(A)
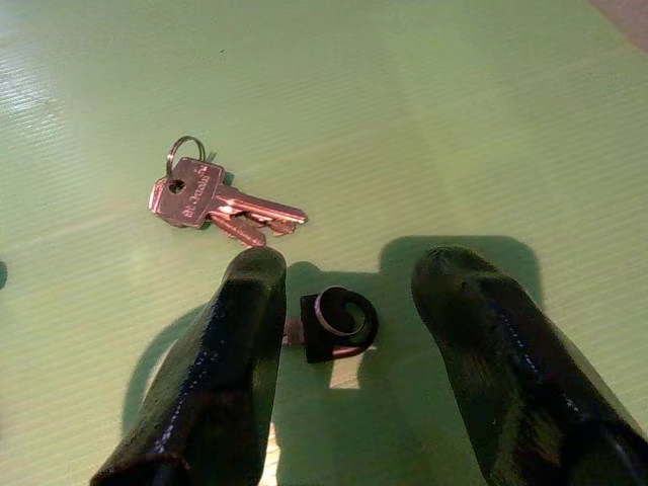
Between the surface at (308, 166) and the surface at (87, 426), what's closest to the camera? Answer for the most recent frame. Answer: surface at (87, 426)
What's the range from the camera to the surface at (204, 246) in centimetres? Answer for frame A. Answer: 13.7
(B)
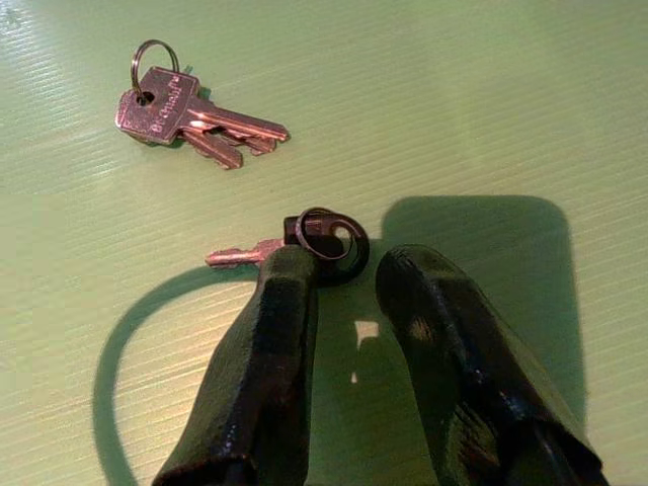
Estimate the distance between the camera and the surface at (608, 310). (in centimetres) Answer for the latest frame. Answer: 11.4
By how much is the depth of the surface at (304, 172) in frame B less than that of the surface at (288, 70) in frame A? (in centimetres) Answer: 3.6
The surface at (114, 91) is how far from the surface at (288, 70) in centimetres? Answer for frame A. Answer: 7.2
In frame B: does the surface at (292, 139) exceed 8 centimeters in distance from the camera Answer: yes
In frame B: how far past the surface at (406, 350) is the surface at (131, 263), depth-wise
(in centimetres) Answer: 3.3
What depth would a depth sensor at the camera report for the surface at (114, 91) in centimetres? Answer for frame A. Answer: 16.7
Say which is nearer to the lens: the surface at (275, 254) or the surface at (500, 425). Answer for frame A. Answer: surface at (500, 425)
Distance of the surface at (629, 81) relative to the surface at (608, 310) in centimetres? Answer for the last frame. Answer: 8.0
